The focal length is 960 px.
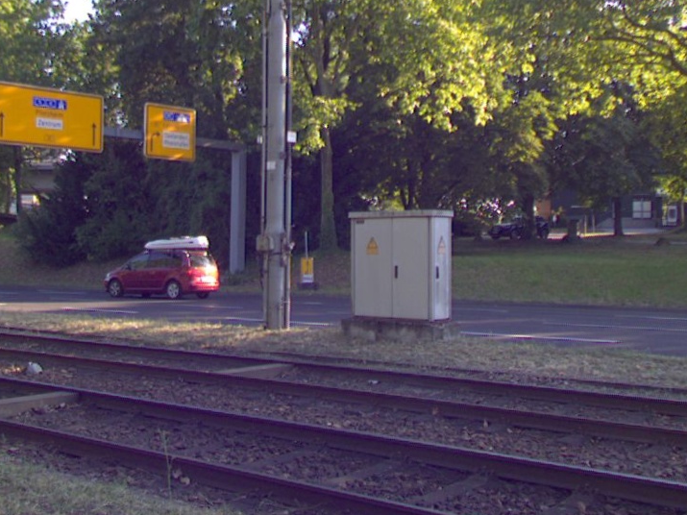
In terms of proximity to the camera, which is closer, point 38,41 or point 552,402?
point 552,402

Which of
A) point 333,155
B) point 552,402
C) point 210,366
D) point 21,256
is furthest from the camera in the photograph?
point 21,256

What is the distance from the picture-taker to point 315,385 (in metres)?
9.86

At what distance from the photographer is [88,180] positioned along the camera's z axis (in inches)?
1955

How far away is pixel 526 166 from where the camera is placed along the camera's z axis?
140 feet

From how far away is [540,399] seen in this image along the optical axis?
1003cm

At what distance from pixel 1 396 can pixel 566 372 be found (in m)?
6.17

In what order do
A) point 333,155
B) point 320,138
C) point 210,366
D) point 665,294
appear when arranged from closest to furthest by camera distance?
1. point 210,366
2. point 665,294
3. point 320,138
4. point 333,155

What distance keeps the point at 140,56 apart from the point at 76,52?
10076 mm

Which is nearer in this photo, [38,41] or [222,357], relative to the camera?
[222,357]

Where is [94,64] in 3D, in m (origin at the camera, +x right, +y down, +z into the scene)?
(-14.21, -10.66, 53.38)

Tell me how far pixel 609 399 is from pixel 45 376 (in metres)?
6.47

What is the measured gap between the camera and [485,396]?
1032cm

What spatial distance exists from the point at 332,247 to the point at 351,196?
3975mm

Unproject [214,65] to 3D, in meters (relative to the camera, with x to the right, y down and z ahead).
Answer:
(-5.62, -8.11, 41.16)

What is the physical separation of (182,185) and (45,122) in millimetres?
14044

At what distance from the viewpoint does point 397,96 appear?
43.3 meters

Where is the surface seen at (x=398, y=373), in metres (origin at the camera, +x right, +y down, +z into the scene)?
(0.64, 1.36, 11.80)

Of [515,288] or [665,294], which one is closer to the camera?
[665,294]

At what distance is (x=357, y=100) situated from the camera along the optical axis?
4663cm

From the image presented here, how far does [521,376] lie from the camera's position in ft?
36.0

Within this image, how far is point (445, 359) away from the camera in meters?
11.9

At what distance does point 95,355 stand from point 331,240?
26728 millimetres
